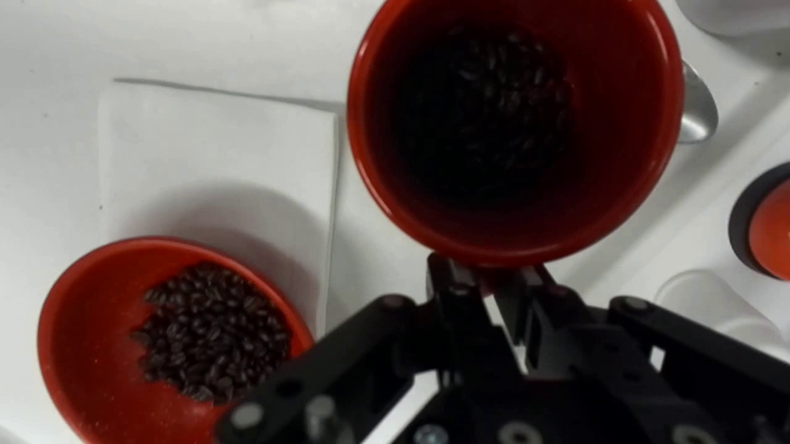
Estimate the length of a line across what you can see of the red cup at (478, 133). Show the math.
True size: about 9.0 cm
Edge pixels: (349, 133), (677, 133)
Size in the image = 677 - 349 = 328 px
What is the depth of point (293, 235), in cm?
27.9
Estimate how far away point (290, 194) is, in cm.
27.3
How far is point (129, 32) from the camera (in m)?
0.26
